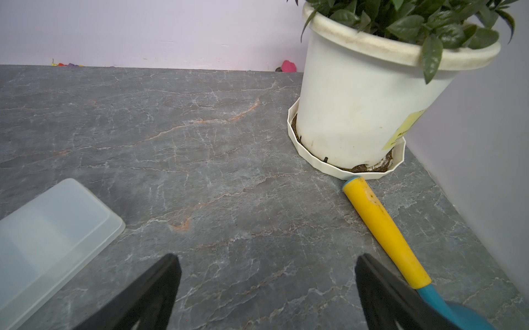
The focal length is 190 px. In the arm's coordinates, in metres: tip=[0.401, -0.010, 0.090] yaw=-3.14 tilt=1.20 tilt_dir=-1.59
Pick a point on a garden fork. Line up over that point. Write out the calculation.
Garden fork: at (383, 234)
Spot straight below the gripper: (259, 294)
Error right in the picture ≈ 0.117 m
Error up in the picture ≈ 0.046 m
Picture right, in the arm's axes = (cos(yaw), sin(yaw)) = (cos(-3.14), sin(-3.14)) = (-1.000, -0.002)
Picture up, in the arm's axes = (-sin(yaw), cos(yaw)) = (0.002, -1.000)
Move = error right × picture right + error up × picture up = 0.117 × (-1.000, -0.002) + 0.046 × (0.002, -1.000) = (-0.117, -0.046) m
Target = tip + move = (0.401, -0.010) + (-0.117, -0.046) = (0.284, -0.056) m
Length of the move = √((-0.117)² + (-0.046)²) = 0.126 m
Lined up before the move (within 0.02 m)? 0.126 ≥ 0.02, so no
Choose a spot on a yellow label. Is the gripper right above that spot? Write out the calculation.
Yellow label: at (406, 128)
Spot straight below the gripper: (259, 294)
Error right in the picture ≈ 0.144 m
Error up in the picture ≈ 0.127 m
Picture right, in the arm's axes = (cos(yaw), sin(yaw)) = (cos(-3.14), sin(-3.14)) = (-1.000, -0.002)
Picture up, in the arm's axes = (-sin(yaw), cos(yaw)) = (0.002, -1.000)
Move = error right × picture right + error up × picture up = 0.144 × (-1.000, -0.002) + 0.127 × (0.002, -1.000) = (-0.144, -0.127) m
Target = tip + move = (0.401, -0.010) + (-0.144, -0.127) = (0.257, -0.137) m
Length of the move = √((-0.144)² + (-0.127)²) = 0.192 m
Lined up (within 0.02 m)? 0.192 ≥ 0.02, so no
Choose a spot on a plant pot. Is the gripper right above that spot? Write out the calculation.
Plant pot: at (349, 99)
Spot straight below the gripper: (259, 294)
Error right in the picture ≈ 0.075 m
Error up in the picture ≈ 0.130 m
Picture right, in the arm's axes = (cos(yaw), sin(yaw)) = (cos(-3.14), sin(-3.14)) = (-1.000, -0.002)
Picture up, in the arm's axes = (-sin(yaw), cos(yaw)) = (0.002, -1.000)
Move = error right × picture right + error up × picture up = 0.075 × (-1.000, -0.002) + 0.130 × (0.002, -1.000) = (-0.075, -0.130) m
Target = tip + move = (0.401, -0.010) + (-0.075, -0.130) = (0.326, -0.140) m
Length of the move = √((-0.075)² + (-0.130)²) = 0.150 m
Lined up (within 0.02 m)? 0.150 ≥ 0.02, so no
